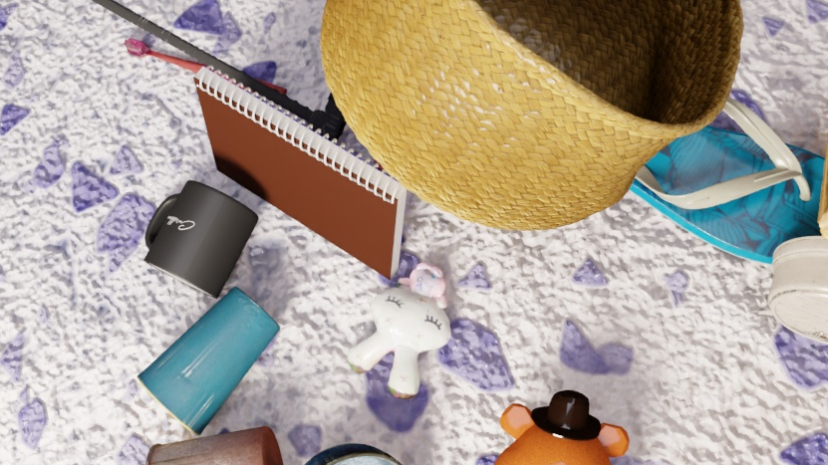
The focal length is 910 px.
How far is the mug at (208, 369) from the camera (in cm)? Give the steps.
Opposite edges: (261, 307), (164, 408)
Real span ~ 12.8 cm
Span in the image = sqrt((261 - 164)**2 + (408 - 307)**2) = 140 px
Depth = focal length * real span / span in the image = 910 * 12.8 / 140 = 83.2 cm
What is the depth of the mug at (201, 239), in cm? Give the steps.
Opposite edges: (220, 191), (175, 276)
Real span ~ 9.3 cm
Span in the image = sqrt((220 - 175)**2 + (276 - 191)**2) = 96 px
Depth = focal length * real span / span in the image = 910 * 9.3 / 96 = 88.2 cm
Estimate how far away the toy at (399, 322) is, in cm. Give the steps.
Opposite edges: (425, 263), (358, 372)
Real span ~ 11.6 cm
Span in the image = sqrt((425 - 358)**2 + (372 - 263)**2) = 128 px
Depth = focal length * real span / span in the image = 910 * 11.6 / 128 = 82.5 cm
